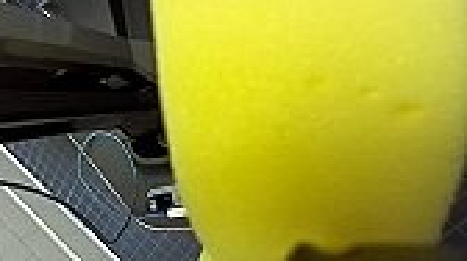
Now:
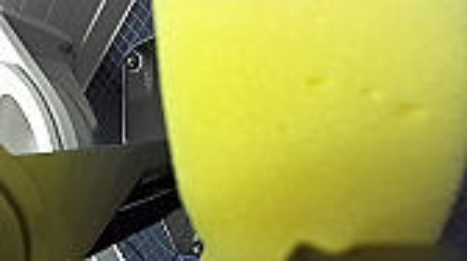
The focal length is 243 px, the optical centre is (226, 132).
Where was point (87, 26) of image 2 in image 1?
out of view
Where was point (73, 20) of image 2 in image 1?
out of view
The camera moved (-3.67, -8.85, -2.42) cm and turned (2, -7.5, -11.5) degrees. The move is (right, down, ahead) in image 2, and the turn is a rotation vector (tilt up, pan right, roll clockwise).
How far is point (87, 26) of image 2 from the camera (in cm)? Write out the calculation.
Same point in image 1: out of view, so can't triangulate
Depth ≈ 90.8 cm
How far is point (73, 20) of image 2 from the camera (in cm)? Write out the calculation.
Same point in image 1: out of view, so can't triangulate
Depth ≈ 85.2 cm
